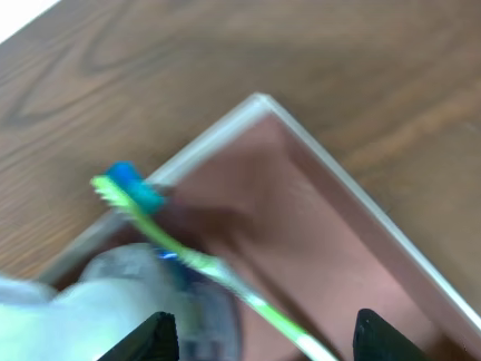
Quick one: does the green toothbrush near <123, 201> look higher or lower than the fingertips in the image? The green toothbrush near <123, 201> is higher in the image.
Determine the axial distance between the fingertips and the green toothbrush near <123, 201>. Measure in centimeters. The green toothbrush near <123, 201>: 9.1 cm.
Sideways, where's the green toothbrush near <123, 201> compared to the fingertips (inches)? Should be 2.6 in to the left.
